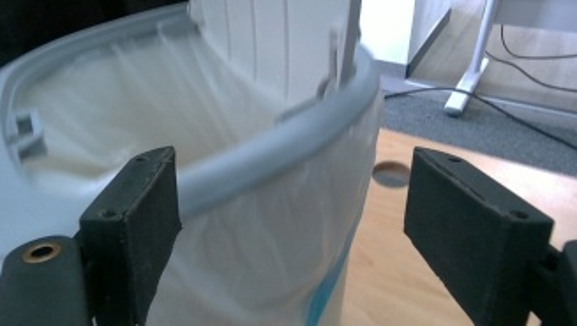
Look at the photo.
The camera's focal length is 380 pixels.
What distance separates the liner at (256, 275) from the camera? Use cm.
15.1
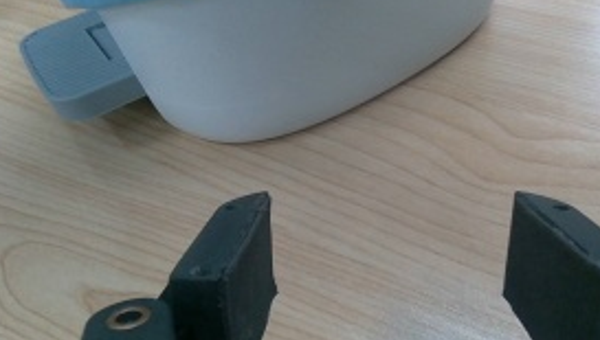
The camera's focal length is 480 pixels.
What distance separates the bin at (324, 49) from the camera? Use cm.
16.6
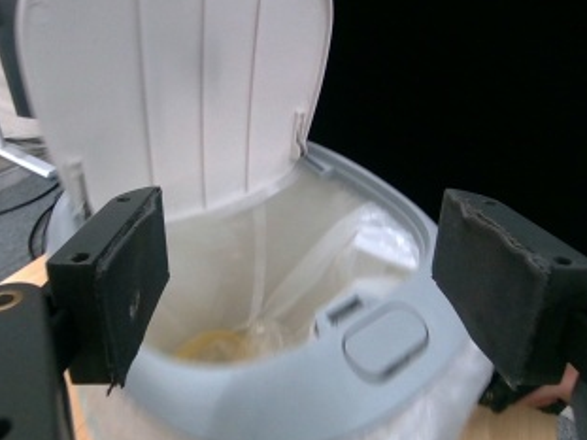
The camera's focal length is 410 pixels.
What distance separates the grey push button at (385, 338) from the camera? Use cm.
16.8
